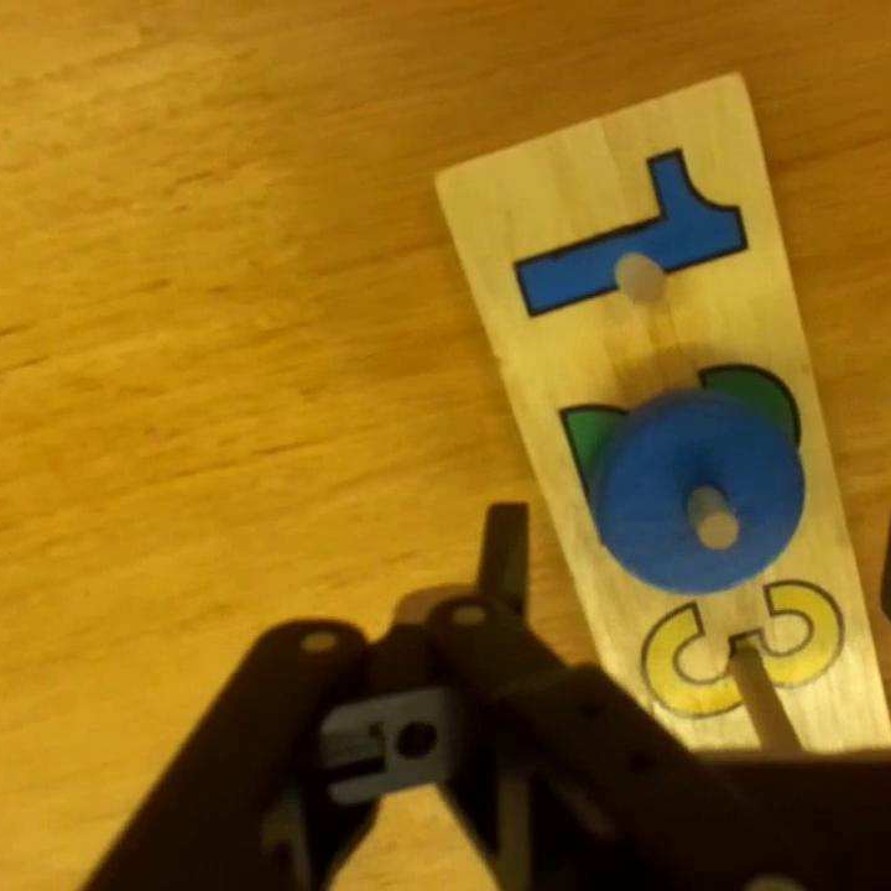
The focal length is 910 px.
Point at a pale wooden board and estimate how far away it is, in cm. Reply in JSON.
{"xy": [547, 193], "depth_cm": 15.7}
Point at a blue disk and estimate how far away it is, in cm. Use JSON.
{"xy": [696, 441], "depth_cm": 15.9}
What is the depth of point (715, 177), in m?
0.16
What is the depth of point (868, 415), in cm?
17.7
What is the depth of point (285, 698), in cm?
10.0
